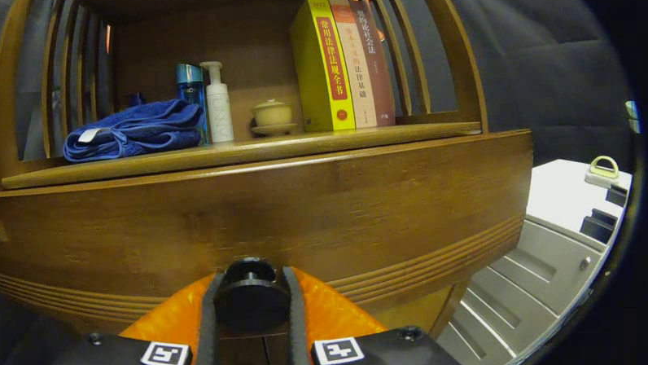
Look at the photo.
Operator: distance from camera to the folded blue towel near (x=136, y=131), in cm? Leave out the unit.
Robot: 24.8
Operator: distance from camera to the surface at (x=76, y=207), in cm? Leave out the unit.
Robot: 11.3
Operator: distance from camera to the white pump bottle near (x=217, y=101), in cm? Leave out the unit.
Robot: 46.9
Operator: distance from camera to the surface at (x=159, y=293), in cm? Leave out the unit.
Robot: 13.8
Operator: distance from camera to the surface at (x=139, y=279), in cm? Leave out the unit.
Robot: 13.4
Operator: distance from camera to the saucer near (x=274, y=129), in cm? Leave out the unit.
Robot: 48.4
